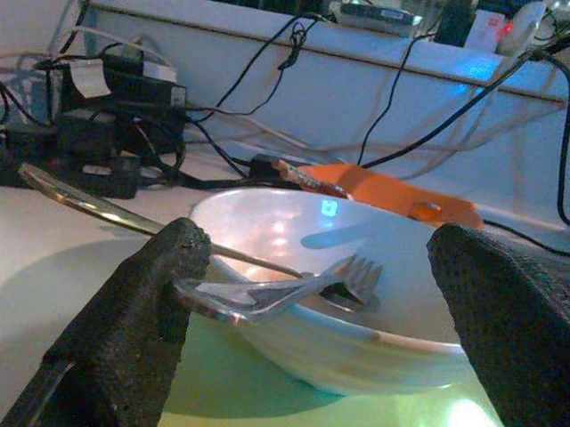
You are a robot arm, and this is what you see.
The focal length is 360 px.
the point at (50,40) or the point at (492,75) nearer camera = The point at (492,75).
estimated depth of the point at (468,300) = 8.1 centimeters.
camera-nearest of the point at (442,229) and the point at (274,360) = The point at (442,229).
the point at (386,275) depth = 22.8 centimeters.
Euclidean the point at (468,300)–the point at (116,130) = 34.4 centimeters.
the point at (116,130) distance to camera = 34.0 centimeters.
